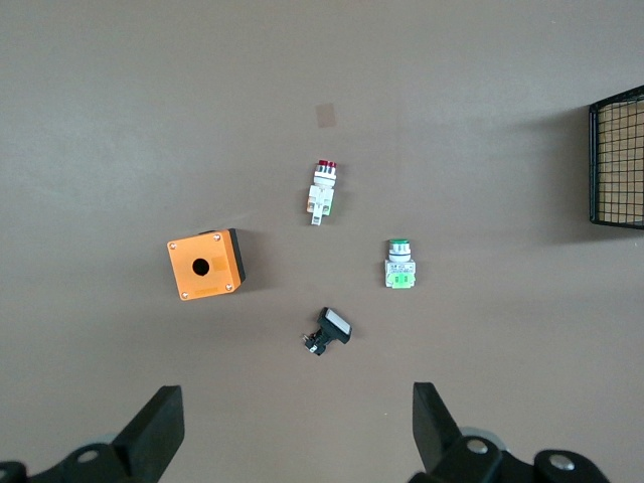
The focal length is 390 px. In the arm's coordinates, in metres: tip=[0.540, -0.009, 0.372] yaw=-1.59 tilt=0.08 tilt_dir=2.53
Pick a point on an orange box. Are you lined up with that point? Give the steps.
Orange box: pixel (206, 259)
Going straight down, the gripper lands at: (329, 249)
Error right in the image ≈ -0.151 m
Error up in the image ≈ 0.000 m
Image right, in the arm's axes = (cos(yaw), sin(yaw)) = (cos(-1.59), sin(-1.59)) = (-0.019, -1.000)
Image up, in the arm's axes = (-sin(yaw), cos(yaw)) = (1.000, -0.019)
Move = error right × image right + error up × image up = -0.151 × (-0.019, -1.000) + 0.000 × (1.000, -0.019) = (0.003, 0.151) m
Target = tip + move = (0.540, -0.009) + (0.003, 0.151) = (0.543, 0.142) m
Distance to move = √(0.003² + 0.151²) = 0.151 m
Lined up (within 0.02 m)? 0.151 ≥ 0.02, so no
